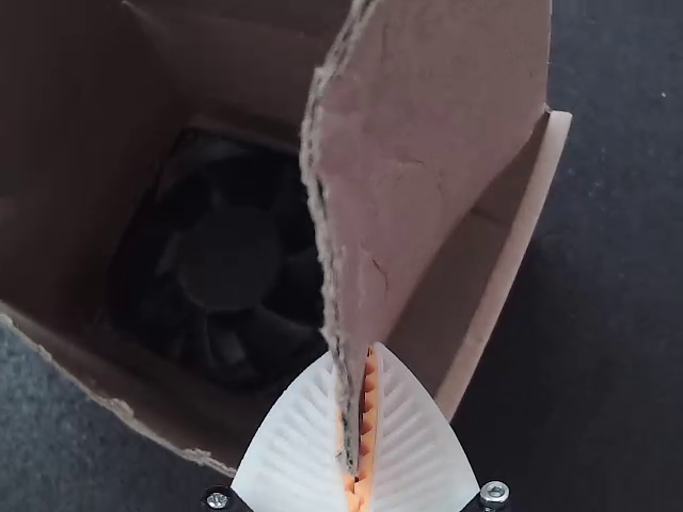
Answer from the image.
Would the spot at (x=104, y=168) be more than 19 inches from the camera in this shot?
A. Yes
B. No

B. No

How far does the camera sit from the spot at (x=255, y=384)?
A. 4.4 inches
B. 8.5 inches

B. 8.5 inches

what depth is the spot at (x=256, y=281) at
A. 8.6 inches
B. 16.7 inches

A. 8.6 inches

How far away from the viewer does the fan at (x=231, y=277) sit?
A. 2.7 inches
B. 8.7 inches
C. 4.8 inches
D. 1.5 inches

B. 8.7 inches

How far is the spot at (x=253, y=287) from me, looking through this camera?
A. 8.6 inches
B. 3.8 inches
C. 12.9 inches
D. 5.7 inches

A. 8.6 inches

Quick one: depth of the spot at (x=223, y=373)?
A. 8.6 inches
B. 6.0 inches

A. 8.6 inches

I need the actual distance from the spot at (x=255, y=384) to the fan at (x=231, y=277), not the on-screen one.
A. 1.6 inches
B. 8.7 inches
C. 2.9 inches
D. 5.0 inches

A. 1.6 inches

